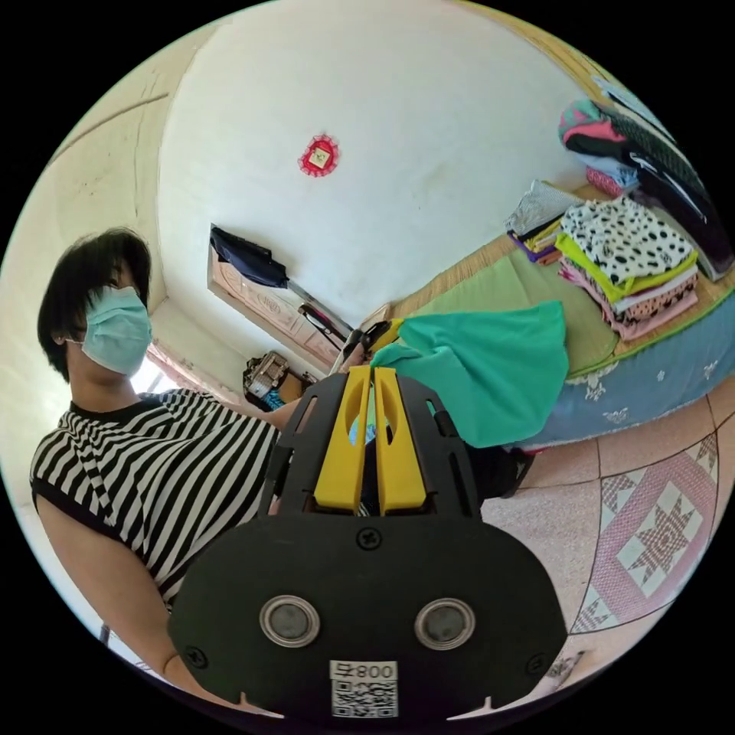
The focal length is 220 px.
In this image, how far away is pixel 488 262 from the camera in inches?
39.95

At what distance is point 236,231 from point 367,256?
1.348 metres

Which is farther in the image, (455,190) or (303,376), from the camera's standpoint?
(303,376)

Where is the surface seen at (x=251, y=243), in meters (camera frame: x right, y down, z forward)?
(-1.125, -1.225, 1.621)

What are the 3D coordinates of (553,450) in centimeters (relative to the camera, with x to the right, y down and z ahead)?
(91.8, 38.0, 81.1)

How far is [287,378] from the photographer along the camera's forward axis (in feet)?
10.567

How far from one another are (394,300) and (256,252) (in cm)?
136.3

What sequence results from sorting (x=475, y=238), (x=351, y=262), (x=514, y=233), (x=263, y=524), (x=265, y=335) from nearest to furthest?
(x=263, y=524), (x=514, y=233), (x=475, y=238), (x=351, y=262), (x=265, y=335)

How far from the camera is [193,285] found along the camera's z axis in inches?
95.26

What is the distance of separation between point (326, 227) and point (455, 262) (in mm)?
987

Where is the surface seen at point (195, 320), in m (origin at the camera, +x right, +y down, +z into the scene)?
(-3.288, -1.014, 3.164)

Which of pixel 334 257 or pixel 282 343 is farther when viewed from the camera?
pixel 282 343

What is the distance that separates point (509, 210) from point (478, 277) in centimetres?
53.2

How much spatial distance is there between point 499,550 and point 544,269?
3.396 feet

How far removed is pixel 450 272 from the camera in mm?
1313

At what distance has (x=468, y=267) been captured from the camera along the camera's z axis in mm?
1149

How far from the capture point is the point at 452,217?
1.091 meters

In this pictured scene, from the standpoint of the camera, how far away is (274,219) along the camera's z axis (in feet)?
4.600

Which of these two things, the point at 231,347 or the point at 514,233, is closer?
the point at 514,233

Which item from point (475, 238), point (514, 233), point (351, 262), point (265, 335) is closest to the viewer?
point (514, 233)

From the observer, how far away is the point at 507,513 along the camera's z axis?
2.711 ft

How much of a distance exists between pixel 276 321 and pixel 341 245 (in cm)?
159.3

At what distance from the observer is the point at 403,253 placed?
1.408 m
